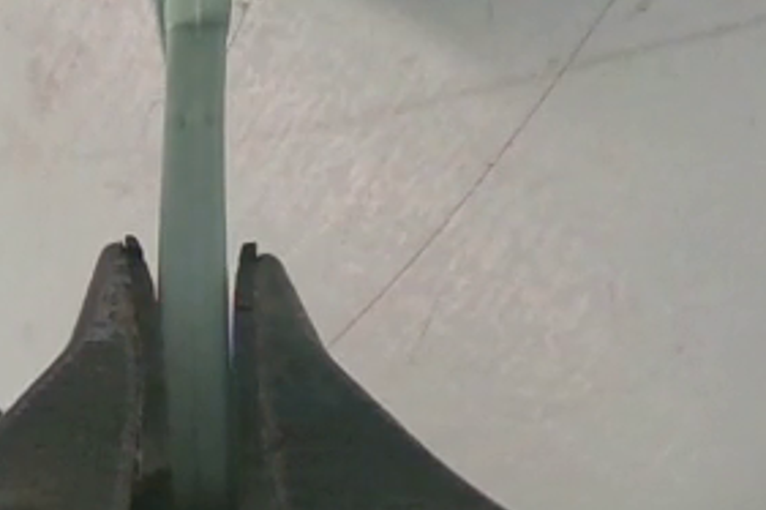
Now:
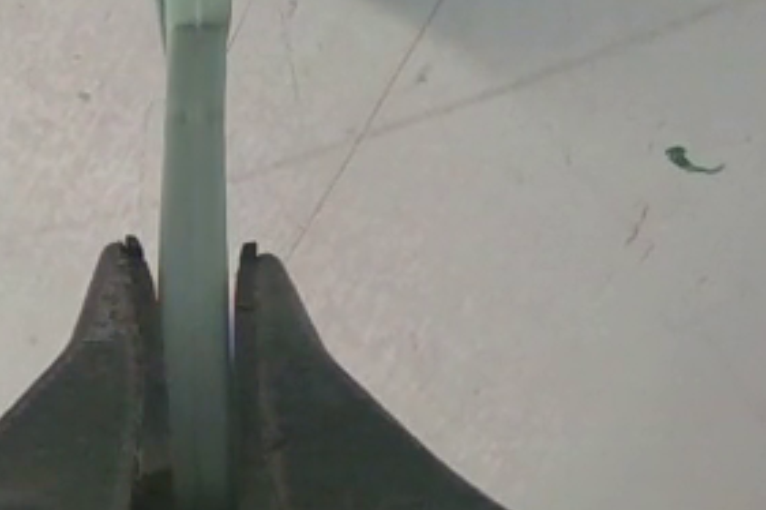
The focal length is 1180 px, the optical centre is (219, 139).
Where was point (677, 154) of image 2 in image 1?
out of view
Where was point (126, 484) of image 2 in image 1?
on the gripper
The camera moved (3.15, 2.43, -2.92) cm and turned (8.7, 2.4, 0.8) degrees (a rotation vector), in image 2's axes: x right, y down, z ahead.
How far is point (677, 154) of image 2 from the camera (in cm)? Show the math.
Match in image 1: out of view, so can't triangulate
Estimated depth: about 26.2 cm
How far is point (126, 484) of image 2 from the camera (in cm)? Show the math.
Match in image 1: it moves with the camera, so can't triangulate
Estimated depth: about 7.8 cm
